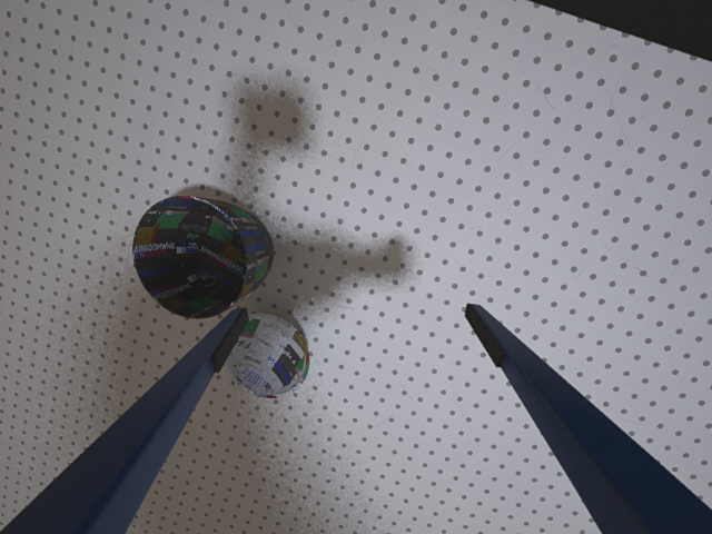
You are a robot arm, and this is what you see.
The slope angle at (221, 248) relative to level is 0 degrees.
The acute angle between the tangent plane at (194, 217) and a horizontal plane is 79 degrees.
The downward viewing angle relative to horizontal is 78 degrees.
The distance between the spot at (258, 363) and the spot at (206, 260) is 11 cm.
